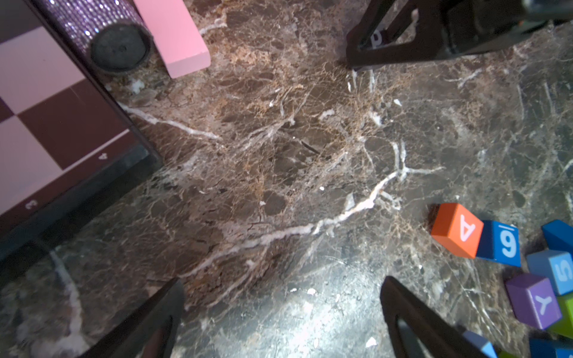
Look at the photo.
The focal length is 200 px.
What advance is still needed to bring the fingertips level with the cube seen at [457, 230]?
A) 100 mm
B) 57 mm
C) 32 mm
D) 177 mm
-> B
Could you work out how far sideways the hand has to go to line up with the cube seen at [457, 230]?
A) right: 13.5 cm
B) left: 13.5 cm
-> A
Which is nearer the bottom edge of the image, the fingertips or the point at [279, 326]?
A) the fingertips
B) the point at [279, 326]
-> B
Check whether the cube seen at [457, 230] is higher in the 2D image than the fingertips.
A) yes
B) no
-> A
